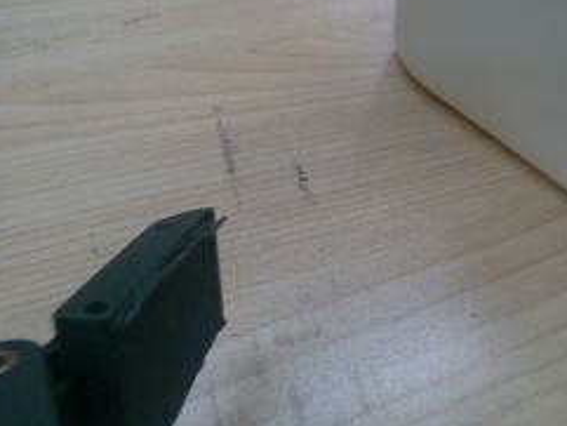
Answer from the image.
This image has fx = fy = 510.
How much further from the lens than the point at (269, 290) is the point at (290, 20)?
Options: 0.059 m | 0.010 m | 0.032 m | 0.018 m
0.059 m
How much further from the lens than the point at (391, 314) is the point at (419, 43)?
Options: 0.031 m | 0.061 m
0.031 m
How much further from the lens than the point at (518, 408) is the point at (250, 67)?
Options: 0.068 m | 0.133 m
0.068 m
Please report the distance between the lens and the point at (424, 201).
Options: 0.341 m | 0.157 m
0.157 m
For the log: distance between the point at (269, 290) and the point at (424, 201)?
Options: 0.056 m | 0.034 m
0.056 m
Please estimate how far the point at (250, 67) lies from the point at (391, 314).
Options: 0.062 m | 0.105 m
0.105 m
